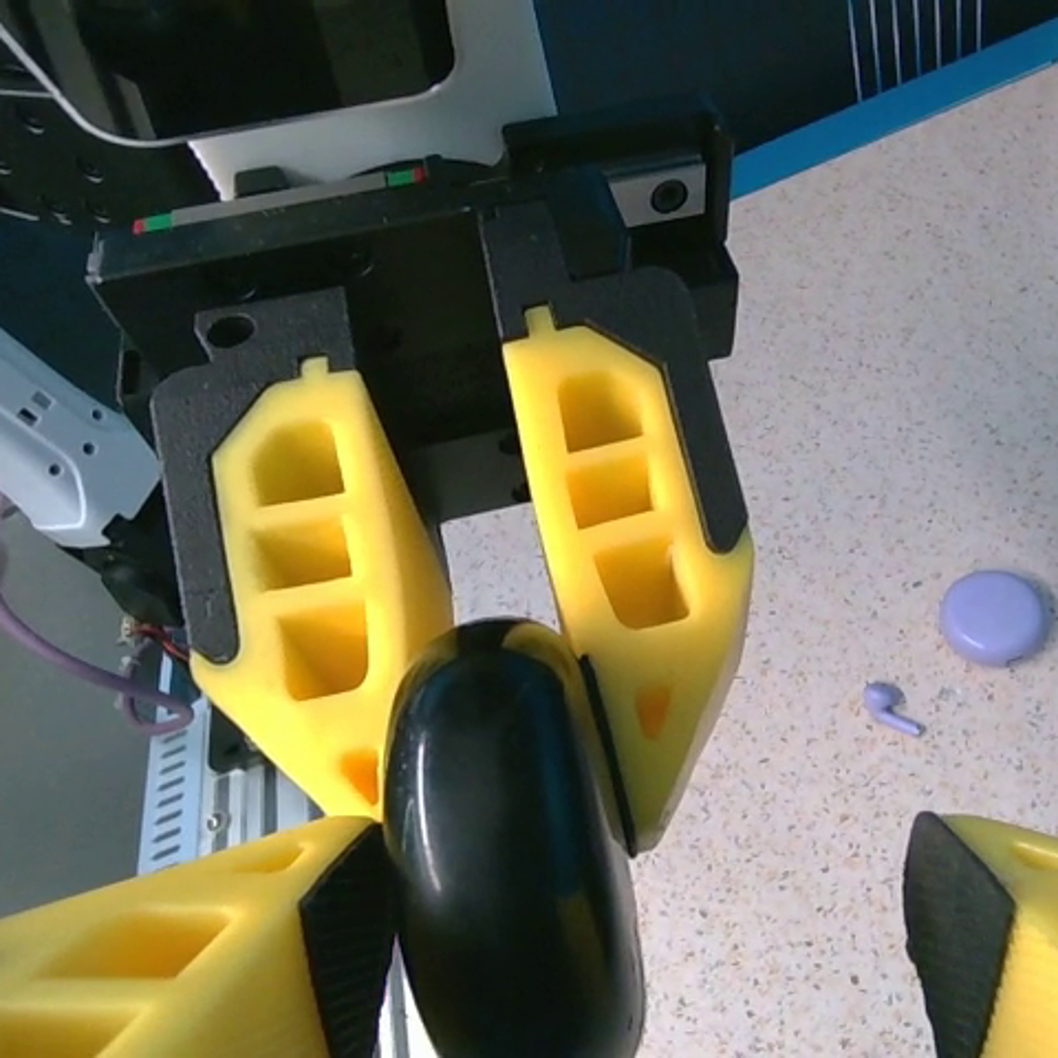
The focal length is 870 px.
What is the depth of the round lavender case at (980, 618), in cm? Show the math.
Actual size ~ 5.3 cm
Opposite edges: (940, 618), (1054, 618)
Apparent size = 1054 - 940 = 114 px
Distance from the camera = focal length * actual size / apparent size = 870 * 5.3 / 114 = 40.4 cm
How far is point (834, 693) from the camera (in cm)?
43.6
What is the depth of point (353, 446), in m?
0.107
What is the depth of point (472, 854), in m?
0.078
